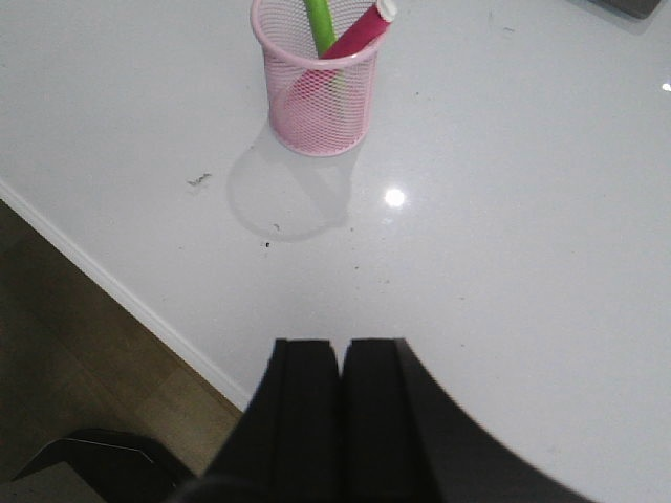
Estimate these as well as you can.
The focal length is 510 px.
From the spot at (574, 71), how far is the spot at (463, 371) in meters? The distance from the spot at (574, 71) to the spot at (463, 371) is 0.29 metres.
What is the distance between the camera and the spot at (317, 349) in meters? The spot at (317, 349) appears at a camera distance of 0.11 metres.
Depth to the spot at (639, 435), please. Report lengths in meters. From the viewpoint of this photo, the spot at (639, 435) is 0.31 metres away.
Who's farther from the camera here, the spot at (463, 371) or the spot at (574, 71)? Ranking the spot at (463, 371) and the spot at (574, 71) by depth, the farther comes out as the spot at (574, 71).
